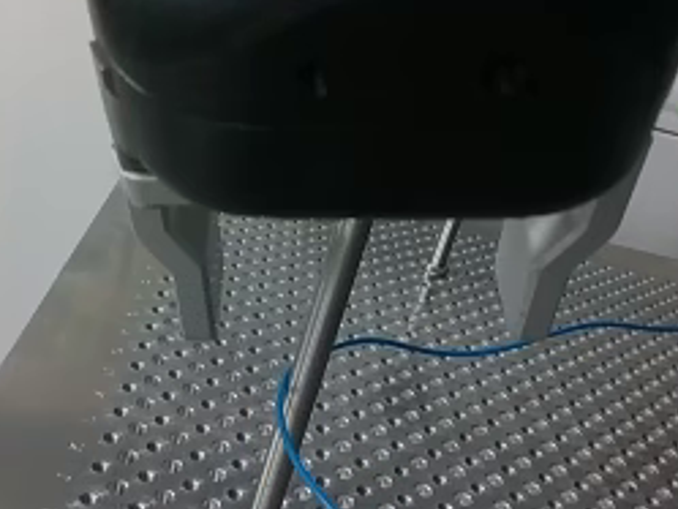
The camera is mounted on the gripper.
**At what distance from the camera does the post at (298, 404) appear? A rough figure will do.**
30 centimeters

**At what distance from the camera does the point at (23, 436) appear? A rough figure will do.**
36 centimeters

**At what distance from the camera does the point at (102, 148) appear? A rough figure will do.**
123 centimeters

**At what distance from the camera does the point at (118, 202) appear? A rough figure will do.**
59 centimeters

